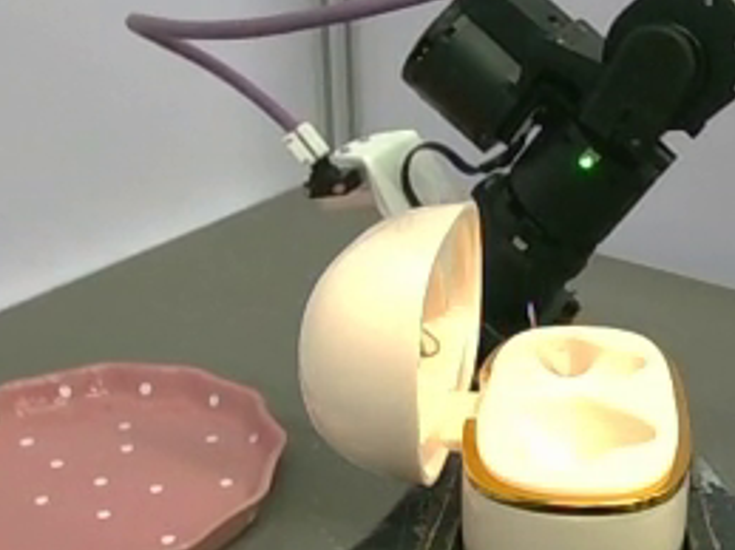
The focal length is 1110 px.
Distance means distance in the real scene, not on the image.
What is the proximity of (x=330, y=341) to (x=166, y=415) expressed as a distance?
569 mm

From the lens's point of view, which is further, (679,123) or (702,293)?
(702,293)

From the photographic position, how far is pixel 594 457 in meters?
0.102

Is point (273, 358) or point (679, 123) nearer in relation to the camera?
point (679, 123)

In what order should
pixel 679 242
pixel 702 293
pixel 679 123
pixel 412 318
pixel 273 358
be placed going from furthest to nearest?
pixel 679 242 → pixel 702 293 → pixel 273 358 → pixel 679 123 → pixel 412 318

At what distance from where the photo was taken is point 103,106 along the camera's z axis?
34.51 inches

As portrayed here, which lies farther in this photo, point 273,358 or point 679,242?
point 679,242

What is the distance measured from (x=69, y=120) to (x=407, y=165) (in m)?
0.388

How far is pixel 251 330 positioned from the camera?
77.1 cm

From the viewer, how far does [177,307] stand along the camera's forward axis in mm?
808

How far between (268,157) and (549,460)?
0.941 m

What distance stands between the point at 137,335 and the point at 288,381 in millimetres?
125

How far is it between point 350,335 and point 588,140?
1.293 ft

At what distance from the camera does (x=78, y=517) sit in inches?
22.57

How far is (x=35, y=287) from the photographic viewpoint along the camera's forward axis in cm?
86.8

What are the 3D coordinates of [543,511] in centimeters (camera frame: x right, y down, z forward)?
(1.6, 2.1, 9.6)

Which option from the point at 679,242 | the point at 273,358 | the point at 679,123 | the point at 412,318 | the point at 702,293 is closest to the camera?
the point at 412,318

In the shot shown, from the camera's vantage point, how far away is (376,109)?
1.058 meters

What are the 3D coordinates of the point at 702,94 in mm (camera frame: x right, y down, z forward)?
(136, -74, 440)

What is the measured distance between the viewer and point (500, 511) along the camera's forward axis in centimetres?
10.0

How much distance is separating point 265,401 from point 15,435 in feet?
0.449

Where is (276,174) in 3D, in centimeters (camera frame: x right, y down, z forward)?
(-7.8, -9.0, 104.4)

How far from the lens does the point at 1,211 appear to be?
831mm
